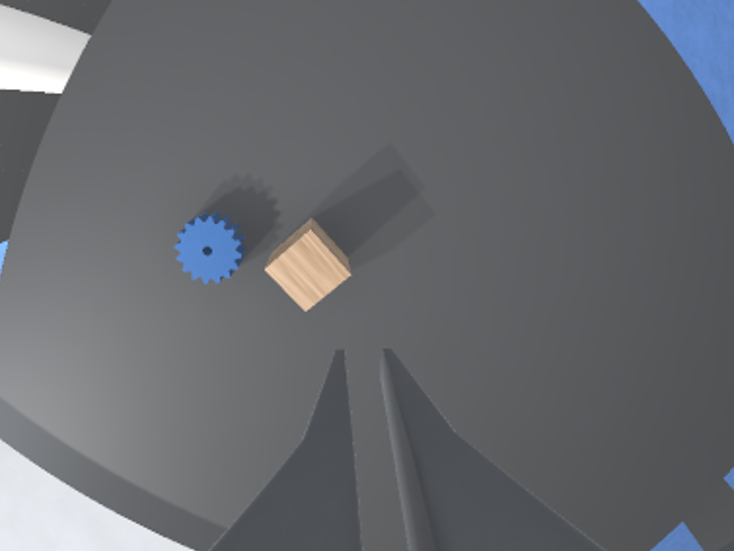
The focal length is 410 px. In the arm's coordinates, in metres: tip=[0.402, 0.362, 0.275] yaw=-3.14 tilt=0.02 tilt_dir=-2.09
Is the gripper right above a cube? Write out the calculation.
Cube: at (308, 265)
Where the gripper would land: (338, 232)
Offset right in the image ~ -0.021 m
Offset up in the image ~ -0.012 m
Image right, in the arm's axes = (cos(yaw), sin(yaw)) = (cos(-3.14), sin(-3.14)) = (-1.000, -0.002)
Image up, in the arm's axes = (-sin(yaw), cos(yaw)) = (0.002, -1.000)
Move = offset right * image right + offset up * image up = -0.021 * (-1.000, -0.002) + (-0.012) * (0.002, -1.000) = (0.021, 0.012) m
Goal = tip + move = (0.402, 0.362) + (0.021, 0.012) = (0.423, 0.374) m
Length of the move = sqrt(0.021**2 + 0.012**2) = 0.024 m
Lined up (within 0.02 m)? 0.024 >= 0.02, so no
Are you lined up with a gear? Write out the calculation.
Gear: at (215, 238)
Where the gripper would land: (338, 232)
Offset right in the image ~ -0.085 m
Offset up in the image ~ 0.003 m
Image right, in the arm's axes = (cos(yaw), sin(yaw)) = (cos(-3.14), sin(-3.14)) = (-1.000, -0.002)
Image up, in the arm's axes = (-sin(yaw), cos(yaw)) = (0.002, -1.000)
Move = offset right * image right + offset up * image up = -0.085 * (-1.000, -0.002) + 0.003 * (0.002, -1.000) = (0.085, -0.003) m
Goal = tip + move = (0.402, 0.362) + (0.085, -0.003) = (0.487, 0.359) m
Length of the move = sqrt(0.085**2 + (-0.003)**2) = 0.085 m
Lined up (within 0.02 m)? 0.085 >= 0.02, so no
